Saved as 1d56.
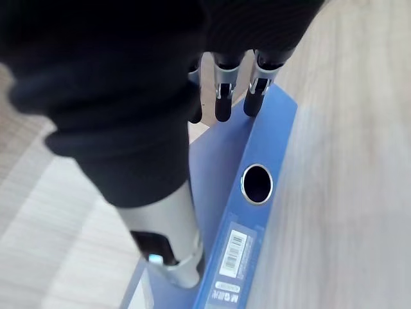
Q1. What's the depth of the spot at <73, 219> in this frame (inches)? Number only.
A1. 11.8

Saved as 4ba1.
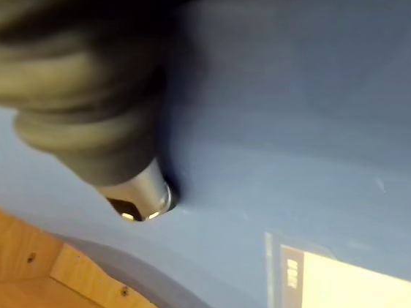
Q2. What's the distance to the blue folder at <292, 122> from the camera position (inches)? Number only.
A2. 2.1

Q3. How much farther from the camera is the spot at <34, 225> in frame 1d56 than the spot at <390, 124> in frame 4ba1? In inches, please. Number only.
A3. 9.3

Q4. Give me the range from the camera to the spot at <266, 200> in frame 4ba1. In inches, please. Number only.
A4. 2.7

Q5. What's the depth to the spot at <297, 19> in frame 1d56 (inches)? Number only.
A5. 2.4

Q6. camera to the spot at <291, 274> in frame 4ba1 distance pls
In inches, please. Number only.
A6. 3.1

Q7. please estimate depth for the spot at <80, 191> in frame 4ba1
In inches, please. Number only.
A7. 4.4

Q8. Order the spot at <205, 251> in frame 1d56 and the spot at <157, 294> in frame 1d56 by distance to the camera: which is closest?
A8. spot at <205, 251> in frame 1d56

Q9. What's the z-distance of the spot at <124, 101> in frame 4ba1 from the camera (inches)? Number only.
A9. 1.8

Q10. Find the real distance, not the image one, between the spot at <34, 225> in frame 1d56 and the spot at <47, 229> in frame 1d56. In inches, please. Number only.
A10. 0.7

